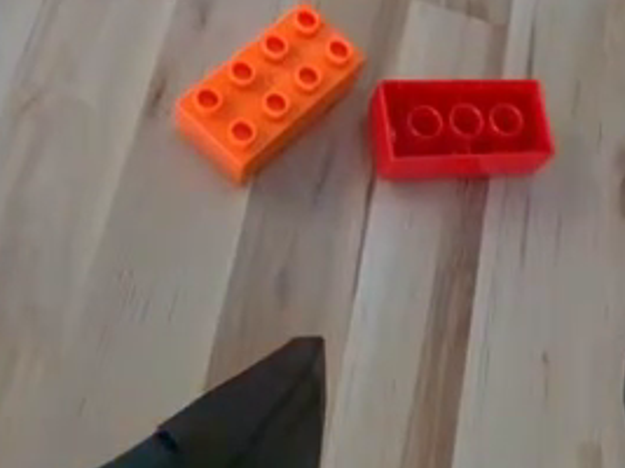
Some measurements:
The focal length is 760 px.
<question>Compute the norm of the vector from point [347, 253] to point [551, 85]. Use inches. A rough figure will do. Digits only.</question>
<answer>5</answer>
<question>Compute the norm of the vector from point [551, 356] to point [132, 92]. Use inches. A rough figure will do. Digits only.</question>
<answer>7</answer>
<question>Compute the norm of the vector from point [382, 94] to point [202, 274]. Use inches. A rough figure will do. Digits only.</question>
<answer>4</answer>
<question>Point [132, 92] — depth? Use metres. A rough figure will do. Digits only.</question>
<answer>0.29</answer>
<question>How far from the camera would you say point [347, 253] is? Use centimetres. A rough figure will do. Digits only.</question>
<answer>28</answer>
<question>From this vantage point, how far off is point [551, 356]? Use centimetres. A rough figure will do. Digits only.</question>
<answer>28</answer>
